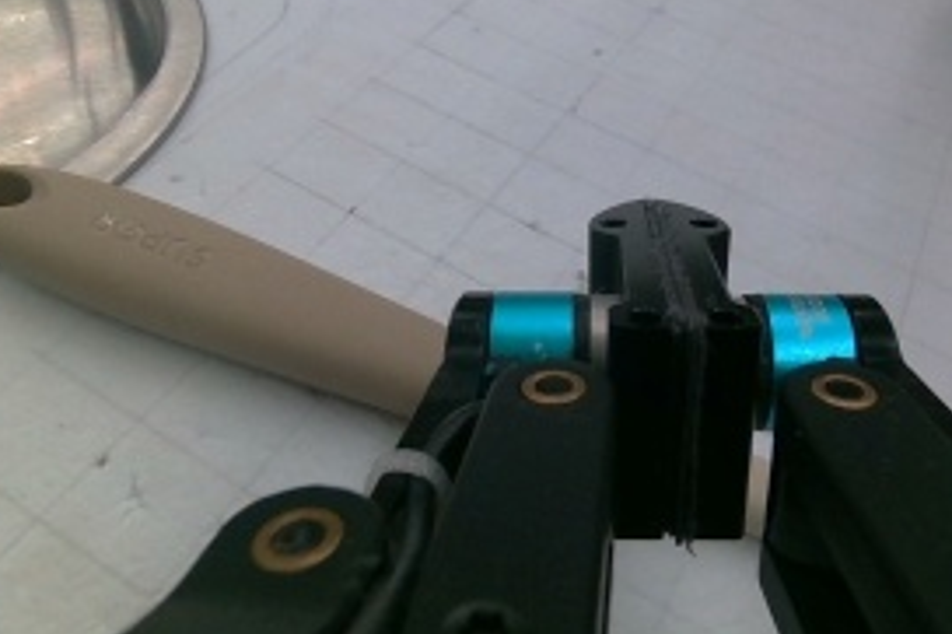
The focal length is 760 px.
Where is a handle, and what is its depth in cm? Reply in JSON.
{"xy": [117, 250], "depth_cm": 13.8}
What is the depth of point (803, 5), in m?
0.253
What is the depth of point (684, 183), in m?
0.192
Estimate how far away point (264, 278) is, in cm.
13.9
